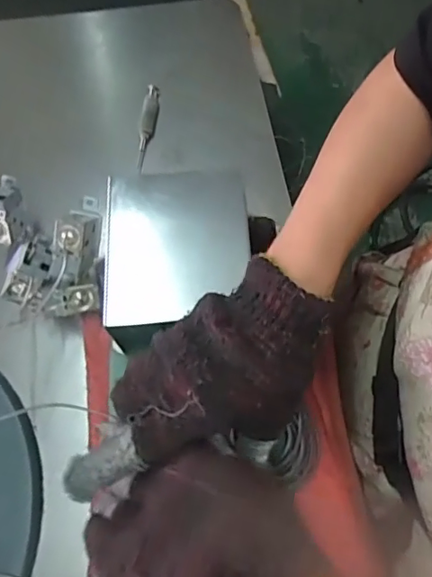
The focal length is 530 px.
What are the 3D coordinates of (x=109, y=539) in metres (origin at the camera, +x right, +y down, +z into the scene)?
(-0.060, 0.143, 0.332)

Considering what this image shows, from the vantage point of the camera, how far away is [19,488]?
446mm

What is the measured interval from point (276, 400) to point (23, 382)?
9.94 inches

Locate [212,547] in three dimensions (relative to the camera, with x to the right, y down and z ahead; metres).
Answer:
(0.000, 0.133, 0.294)

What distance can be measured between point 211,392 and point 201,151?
0.992 ft

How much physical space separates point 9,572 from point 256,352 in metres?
0.259

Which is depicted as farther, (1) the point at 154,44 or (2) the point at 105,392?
(1) the point at 154,44

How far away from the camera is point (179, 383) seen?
32.3 centimetres

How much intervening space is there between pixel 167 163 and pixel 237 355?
0.294 m

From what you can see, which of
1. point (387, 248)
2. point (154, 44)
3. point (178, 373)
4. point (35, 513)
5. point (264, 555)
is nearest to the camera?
point (264, 555)

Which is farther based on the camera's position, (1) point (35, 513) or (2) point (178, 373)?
(1) point (35, 513)

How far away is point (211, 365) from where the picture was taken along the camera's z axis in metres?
0.319

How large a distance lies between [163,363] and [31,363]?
20.0 centimetres

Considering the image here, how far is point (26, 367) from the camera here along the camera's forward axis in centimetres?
48.4

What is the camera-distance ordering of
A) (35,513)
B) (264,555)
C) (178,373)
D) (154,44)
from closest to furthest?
(264,555) → (178,373) → (35,513) → (154,44)

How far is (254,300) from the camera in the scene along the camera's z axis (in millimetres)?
329

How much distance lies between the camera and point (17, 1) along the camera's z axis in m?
0.964

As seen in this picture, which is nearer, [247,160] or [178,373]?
[178,373]

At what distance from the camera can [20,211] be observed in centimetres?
48.1

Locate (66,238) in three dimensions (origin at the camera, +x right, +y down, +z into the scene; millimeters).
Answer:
(-119, -42, 435)

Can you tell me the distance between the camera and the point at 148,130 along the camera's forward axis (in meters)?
0.535

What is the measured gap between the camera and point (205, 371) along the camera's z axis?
319mm

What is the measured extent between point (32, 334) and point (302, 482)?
0.264m
